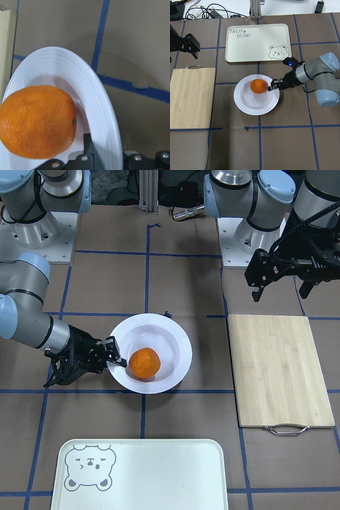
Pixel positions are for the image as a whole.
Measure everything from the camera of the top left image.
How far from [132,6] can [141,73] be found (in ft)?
0.232

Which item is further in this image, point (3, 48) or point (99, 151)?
point (3, 48)

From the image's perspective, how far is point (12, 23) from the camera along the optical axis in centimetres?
35.0

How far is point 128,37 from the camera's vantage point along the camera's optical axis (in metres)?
0.174

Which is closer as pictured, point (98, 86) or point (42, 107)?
point (98, 86)

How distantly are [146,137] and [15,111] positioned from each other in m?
0.128

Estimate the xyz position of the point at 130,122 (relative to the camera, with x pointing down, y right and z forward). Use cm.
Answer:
(3.9, 4.7, 17.1)

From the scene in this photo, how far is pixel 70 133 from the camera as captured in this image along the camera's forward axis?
0.165 metres

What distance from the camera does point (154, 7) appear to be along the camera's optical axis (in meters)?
0.155

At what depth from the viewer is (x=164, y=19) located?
5.90 inches

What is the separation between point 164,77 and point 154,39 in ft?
0.122

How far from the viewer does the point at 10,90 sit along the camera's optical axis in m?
0.243

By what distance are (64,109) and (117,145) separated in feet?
0.212

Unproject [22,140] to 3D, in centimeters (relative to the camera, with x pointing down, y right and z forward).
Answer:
(5.1, -5.7, 15.0)

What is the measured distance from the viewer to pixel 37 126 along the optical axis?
0.490 ft

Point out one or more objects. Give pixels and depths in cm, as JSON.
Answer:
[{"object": "white round plate", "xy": [86, 81], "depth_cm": 14.0}, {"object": "orange", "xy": [37, 122], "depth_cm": 15.0}]

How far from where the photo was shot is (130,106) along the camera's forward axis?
0.563ft

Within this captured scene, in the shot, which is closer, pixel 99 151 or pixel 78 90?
pixel 99 151
